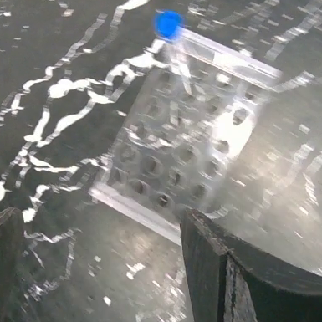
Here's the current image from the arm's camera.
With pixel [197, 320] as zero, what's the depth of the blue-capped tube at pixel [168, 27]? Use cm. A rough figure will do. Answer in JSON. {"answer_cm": 8}
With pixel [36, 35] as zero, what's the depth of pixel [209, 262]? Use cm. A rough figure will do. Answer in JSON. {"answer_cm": -20}
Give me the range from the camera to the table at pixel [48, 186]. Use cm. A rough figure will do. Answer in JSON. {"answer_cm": 30}
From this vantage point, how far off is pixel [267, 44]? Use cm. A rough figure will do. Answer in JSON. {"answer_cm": 28}
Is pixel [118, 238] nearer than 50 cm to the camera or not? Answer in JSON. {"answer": true}
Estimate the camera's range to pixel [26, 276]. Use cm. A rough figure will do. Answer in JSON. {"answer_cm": 30}
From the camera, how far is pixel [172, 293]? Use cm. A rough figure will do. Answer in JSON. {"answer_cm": 28}
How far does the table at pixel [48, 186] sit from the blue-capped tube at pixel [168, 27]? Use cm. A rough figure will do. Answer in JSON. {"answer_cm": 17}
